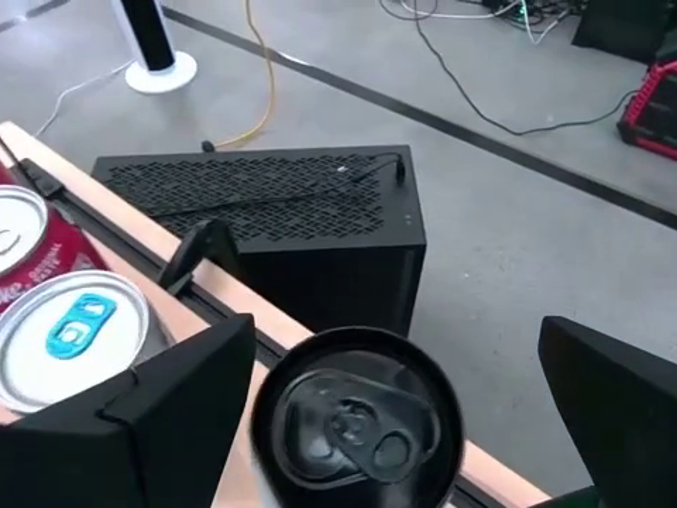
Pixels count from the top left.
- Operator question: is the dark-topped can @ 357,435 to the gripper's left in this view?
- yes
